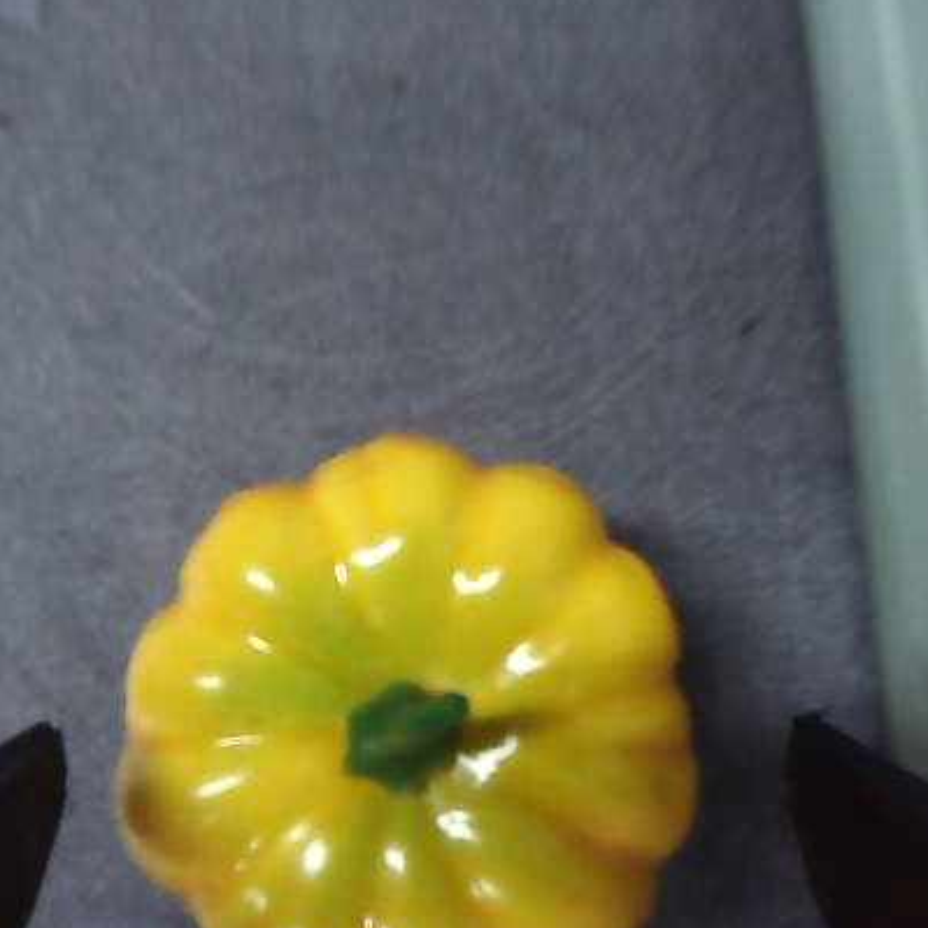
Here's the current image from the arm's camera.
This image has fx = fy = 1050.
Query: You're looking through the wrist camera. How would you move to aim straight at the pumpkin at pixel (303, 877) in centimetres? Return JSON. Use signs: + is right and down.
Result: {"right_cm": -1.5, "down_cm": 1.0}
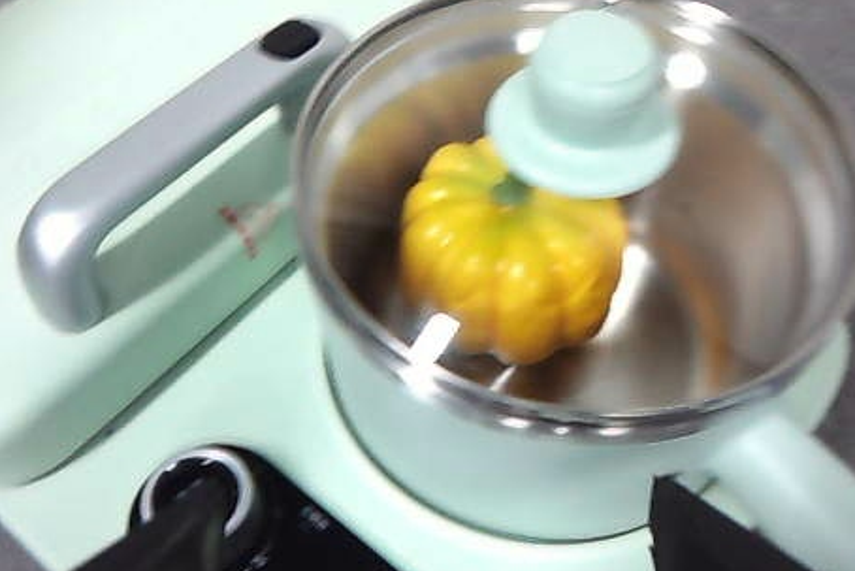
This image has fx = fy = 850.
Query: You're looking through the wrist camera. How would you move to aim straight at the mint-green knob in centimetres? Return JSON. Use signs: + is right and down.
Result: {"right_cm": 3.5, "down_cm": -4.4}
